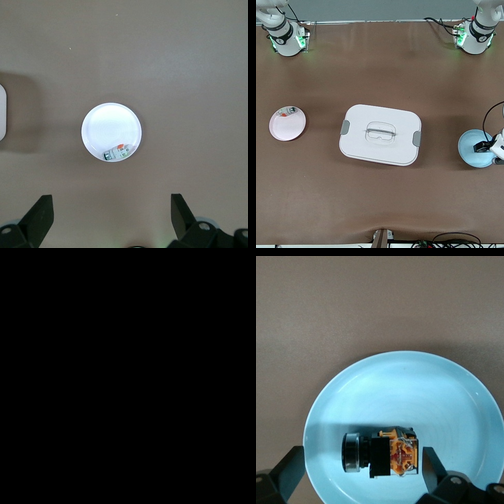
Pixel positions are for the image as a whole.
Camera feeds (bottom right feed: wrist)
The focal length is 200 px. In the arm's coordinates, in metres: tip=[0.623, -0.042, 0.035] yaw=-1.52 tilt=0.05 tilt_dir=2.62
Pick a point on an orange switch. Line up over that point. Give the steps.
Orange switch: pixel (382, 453)
Spot straight below the gripper: (364, 452)
Gap right in the image ≈ 0.016 m
Gap up in the image ≈ -0.001 m
Image right, in the arm's axes = (cos(yaw), sin(yaw)) = (cos(-1.52), sin(-1.52)) = (0.051, -0.999)
Image up, in the arm's axes = (-sin(yaw), cos(yaw)) = (0.999, 0.051)
Move = gap right · image right + gap up · image up = 0.016 · (0.051, -0.999) + (-0.001) · (0.999, 0.051) = (0.000, -0.016) m
Target = tip + move = (0.623, -0.042) + (0.000, -0.016) = (0.623, -0.058) m
Distance to move = √(0.000² + (-0.016)²) = 0.016 m
Lined up to begin with (within 0.02 m)? 0.016 < 0.02, so yes
